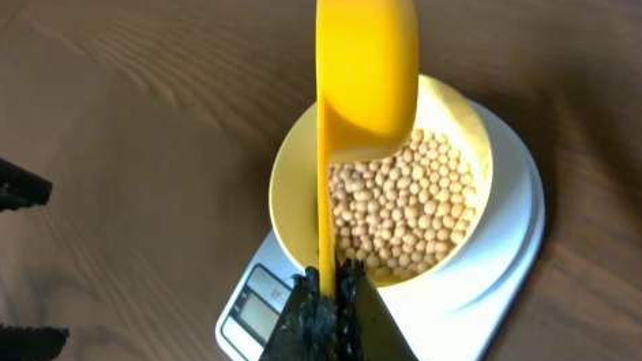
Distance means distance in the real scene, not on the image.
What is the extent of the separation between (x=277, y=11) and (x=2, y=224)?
388 millimetres

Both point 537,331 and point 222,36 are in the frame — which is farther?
point 222,36

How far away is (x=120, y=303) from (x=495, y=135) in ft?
1.063

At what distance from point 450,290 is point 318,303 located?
6.44 inches

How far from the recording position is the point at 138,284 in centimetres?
37.8

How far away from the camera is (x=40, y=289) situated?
428 millimetres

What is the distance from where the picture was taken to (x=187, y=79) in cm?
45.3

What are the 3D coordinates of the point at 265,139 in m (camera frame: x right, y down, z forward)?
(-0.047, -0.035, 0.376)

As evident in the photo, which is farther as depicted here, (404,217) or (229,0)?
(229,0)

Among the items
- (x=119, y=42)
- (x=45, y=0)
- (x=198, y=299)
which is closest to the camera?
(x=198, y=299)

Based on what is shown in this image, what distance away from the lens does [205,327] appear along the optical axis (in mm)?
334

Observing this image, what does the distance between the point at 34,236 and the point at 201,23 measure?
28.6cm

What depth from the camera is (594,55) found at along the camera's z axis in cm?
28.2

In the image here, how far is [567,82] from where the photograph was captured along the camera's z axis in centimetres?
28.2

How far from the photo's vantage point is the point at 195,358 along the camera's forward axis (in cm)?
32.8

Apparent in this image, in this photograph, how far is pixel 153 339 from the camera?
35.1cm

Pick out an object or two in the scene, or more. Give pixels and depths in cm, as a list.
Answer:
- small round pale-yellow bowl (289, 190): 25.7 cm
- bright yellow plastic measuring scoop (365, 61): 12.7 cm

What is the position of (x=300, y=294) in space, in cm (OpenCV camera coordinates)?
(-0.4, 2.3, 9.2)
